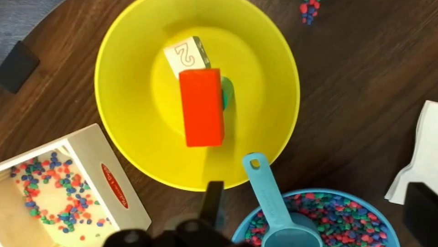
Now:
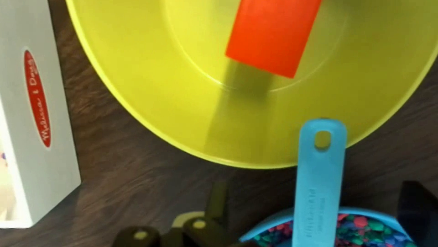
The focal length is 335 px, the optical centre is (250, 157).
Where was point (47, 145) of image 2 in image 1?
[127, 207]
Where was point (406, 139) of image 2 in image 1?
[334, 132]
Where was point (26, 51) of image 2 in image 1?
[101, 163]
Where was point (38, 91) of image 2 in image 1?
[113, 181]
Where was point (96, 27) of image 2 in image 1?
[129, 145]
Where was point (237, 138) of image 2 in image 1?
[219, 173]
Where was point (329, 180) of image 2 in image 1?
[268, 182]
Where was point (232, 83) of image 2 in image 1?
hidden
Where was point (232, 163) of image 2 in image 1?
hidden
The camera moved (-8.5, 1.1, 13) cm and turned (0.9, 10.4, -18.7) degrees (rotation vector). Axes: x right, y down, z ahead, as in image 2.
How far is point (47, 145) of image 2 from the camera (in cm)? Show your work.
In image 1: (127, 207)
Lens distortion: small
Corrected for the turn = (127, 207) rotated by (-0.9, -10.4, 18.7) degrees = (41, 161)
Shift in y = 161 - 145 = 16 px
Pixels from centre = 161 - 157 = 4 px
Depth = (focal length * move down - pixels from centre * move ahead) / shift = (335 * 1.1 - 4 * 13) / 16 = (368.5 - 52) / 16 = 316.5 / 16 = 19.8 cm
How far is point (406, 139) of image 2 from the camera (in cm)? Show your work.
In image 1: (334, 132)
Lens distortion: small
Corrected for the turn = (334, 132) rotated by (-0.9, -10.4, 18.7) degrees = (275, 156)
Shift in x = 275 - 406 = -131 px
Pixels from centre = 275 - 250 = 25 px
Depth = (focal length * move right - pixels from centre * move ahead) / shift = (335 * (-8.5) - 25 * 13) / (-131) = (-2847.5 - 325) / (-131) = -3172.5 / (-131) = 24.2 cm
